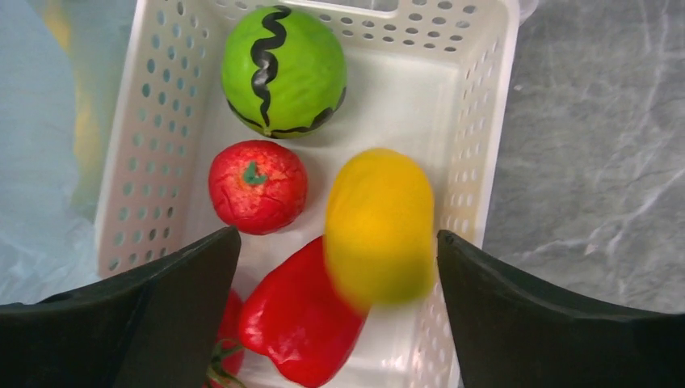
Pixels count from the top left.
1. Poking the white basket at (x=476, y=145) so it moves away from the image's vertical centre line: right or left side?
left
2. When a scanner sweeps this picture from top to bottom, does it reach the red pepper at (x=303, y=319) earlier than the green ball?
no
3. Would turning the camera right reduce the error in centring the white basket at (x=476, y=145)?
yes
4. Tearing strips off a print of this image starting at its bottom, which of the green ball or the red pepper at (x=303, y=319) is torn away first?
the red pepper
